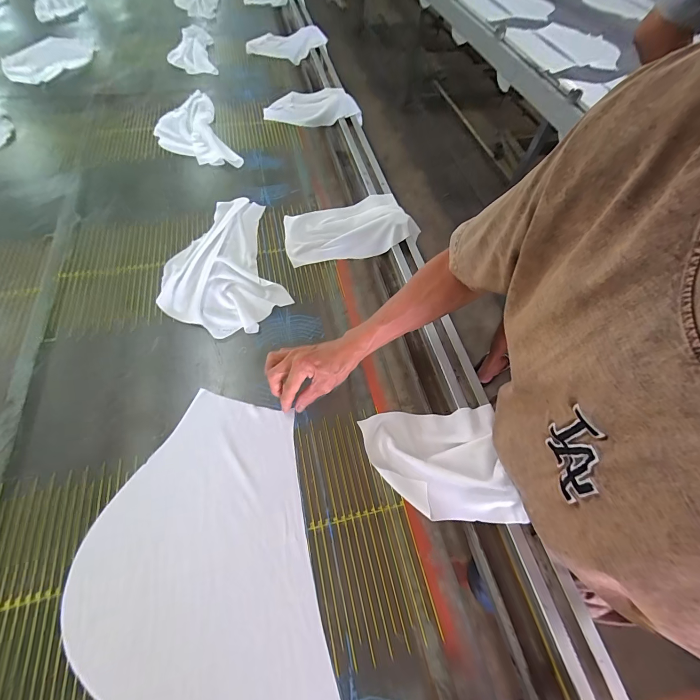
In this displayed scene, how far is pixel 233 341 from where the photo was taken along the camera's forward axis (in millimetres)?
542

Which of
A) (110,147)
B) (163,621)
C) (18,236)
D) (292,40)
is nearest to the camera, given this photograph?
(163,621)

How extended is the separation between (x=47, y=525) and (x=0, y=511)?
6.5 cm

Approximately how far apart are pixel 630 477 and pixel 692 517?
0.037 meters

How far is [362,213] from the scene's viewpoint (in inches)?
27.52

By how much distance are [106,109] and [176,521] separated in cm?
99.3

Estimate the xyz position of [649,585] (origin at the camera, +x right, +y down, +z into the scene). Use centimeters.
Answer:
(20.0, 15.7, 21.9)

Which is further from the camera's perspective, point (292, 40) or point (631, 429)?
point (292, 40)

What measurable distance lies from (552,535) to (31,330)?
0.770m

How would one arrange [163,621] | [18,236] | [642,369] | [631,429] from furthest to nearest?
[18,236], [163,621], [631,429], [642,369]

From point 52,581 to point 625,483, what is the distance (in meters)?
0.573

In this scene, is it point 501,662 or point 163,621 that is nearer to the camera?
point 163,621

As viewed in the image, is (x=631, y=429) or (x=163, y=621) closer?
(x=631, y=429)

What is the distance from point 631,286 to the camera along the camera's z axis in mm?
200

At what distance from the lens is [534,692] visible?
0.349 meters

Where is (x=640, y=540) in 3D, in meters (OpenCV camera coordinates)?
(0.191, 0.125, 0.216)

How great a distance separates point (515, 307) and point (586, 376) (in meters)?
0.114

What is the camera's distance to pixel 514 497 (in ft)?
1.314

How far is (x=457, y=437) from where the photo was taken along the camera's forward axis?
466mm

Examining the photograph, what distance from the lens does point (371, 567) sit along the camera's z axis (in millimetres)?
403

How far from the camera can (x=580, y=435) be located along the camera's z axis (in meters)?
0.259

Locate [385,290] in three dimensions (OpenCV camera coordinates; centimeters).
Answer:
(6.9, -11.4, 63.0)

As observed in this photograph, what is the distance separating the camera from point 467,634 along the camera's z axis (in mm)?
376
